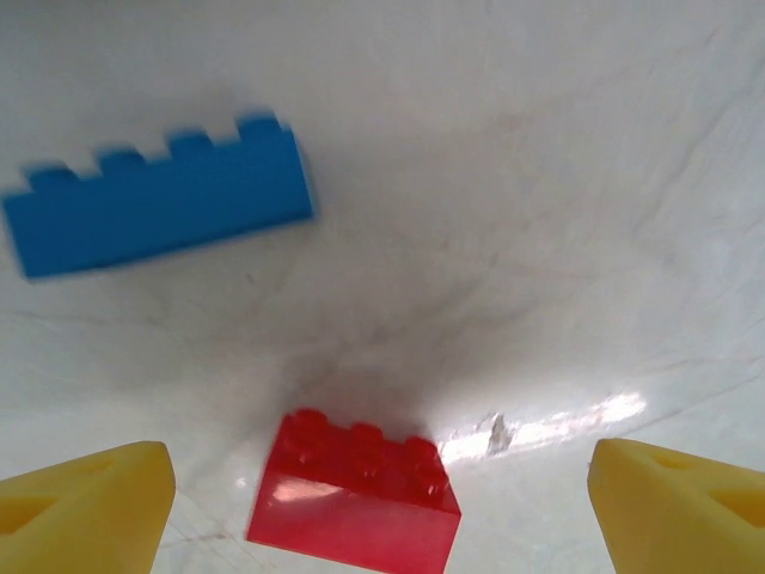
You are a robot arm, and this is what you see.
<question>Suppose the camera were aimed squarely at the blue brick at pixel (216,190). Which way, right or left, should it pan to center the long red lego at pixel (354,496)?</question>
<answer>Right.</answer>
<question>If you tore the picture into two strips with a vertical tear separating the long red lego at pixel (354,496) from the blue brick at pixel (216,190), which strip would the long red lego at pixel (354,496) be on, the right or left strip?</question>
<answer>Right.</answer>
